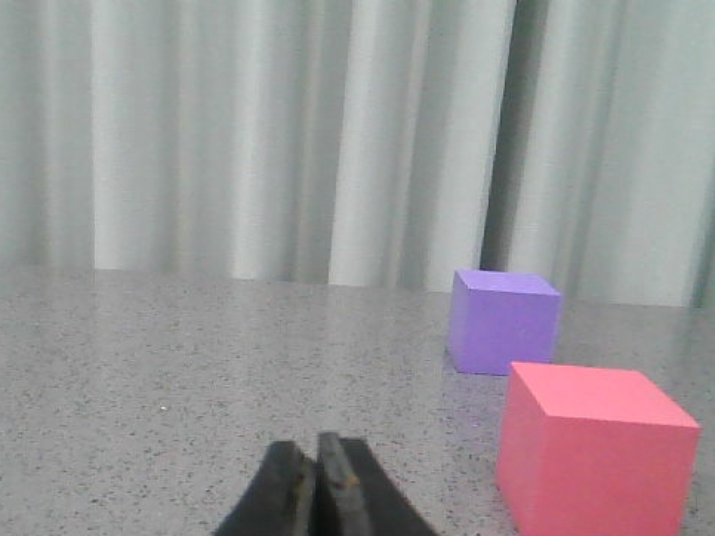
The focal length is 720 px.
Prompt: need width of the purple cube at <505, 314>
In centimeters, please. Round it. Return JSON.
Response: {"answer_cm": 7}

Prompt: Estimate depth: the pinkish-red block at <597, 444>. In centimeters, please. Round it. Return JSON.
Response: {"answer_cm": 28}

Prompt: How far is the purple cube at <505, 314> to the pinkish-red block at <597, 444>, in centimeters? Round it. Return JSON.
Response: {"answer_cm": 20}

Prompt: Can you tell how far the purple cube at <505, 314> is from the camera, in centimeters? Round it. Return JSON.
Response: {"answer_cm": 48}

